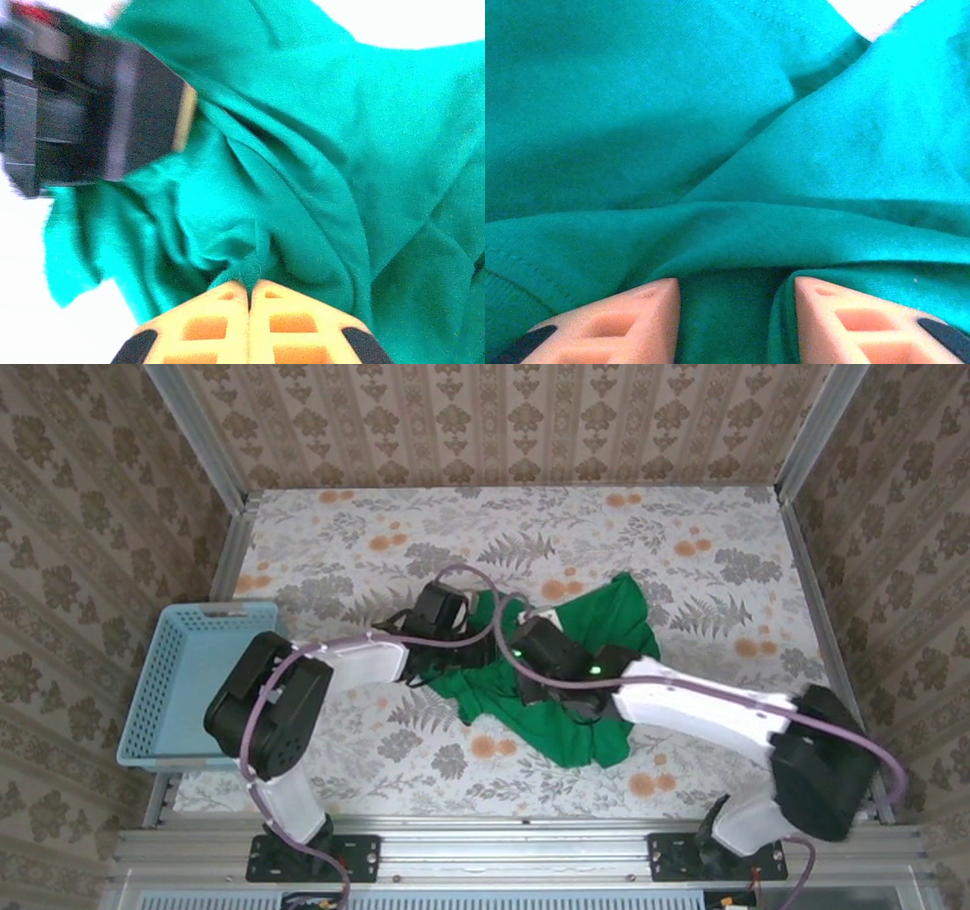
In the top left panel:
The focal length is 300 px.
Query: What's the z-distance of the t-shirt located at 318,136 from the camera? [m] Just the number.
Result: 0.184
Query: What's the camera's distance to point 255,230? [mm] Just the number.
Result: 148
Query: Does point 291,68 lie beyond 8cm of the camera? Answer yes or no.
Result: Yes
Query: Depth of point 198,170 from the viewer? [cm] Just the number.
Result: 16.5
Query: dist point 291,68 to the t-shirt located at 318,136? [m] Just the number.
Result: 0.051
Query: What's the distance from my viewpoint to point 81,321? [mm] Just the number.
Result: 198
